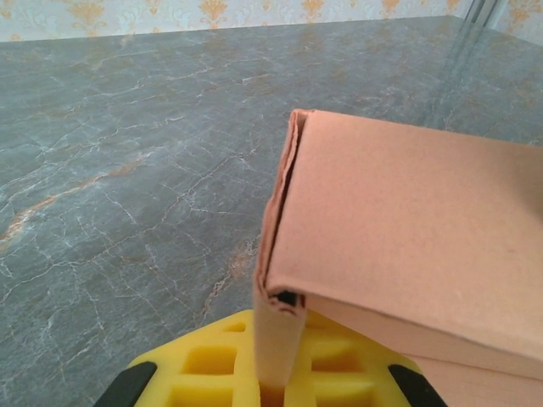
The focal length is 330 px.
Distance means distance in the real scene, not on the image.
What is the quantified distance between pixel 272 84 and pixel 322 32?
0.629 feet

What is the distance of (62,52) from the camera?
32.5 cm

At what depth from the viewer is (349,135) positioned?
5.8cm

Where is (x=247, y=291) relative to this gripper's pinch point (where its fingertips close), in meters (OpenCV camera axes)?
(-0.010, 0.004, 0.055)

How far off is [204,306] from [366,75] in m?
0.300

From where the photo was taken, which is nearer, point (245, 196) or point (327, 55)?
point (245, 196)

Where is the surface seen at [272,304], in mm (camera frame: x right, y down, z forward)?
(1, 12, 41)

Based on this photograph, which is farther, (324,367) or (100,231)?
(100,231)

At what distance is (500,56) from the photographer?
0.434 meters

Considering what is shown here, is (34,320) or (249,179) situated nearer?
(34,320)

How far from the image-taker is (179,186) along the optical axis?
0.196m

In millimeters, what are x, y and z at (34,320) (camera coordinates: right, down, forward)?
(-92, 46, 131)

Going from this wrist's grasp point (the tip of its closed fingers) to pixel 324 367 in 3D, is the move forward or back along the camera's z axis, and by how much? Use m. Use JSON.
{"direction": "back", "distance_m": 0.022}

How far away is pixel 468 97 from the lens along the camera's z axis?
32.7 cm

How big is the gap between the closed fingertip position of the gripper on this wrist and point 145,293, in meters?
0.074

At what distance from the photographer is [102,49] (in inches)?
13.33

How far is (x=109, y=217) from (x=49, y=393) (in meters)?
0.084

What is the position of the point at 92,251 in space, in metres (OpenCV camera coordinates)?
(-0.083, 0.022, 0.157)

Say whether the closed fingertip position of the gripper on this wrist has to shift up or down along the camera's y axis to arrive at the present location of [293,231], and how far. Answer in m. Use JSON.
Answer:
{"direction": "up", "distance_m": 0.031}

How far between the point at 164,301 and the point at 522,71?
475 mm

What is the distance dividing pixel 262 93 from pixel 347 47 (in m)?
0.178

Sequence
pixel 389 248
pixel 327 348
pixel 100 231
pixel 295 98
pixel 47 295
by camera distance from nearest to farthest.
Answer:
pixel 389 248 → pixel 327 348 → pixel 47 295 → pixel 100 231 → pixel 295 98

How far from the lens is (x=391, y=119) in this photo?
27.9 centimetres

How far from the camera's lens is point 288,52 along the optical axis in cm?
37.6

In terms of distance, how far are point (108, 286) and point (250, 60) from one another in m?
0.282

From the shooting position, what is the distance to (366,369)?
6.2 cm

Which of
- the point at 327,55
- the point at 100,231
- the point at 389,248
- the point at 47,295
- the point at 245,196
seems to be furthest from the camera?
the point at 327,55
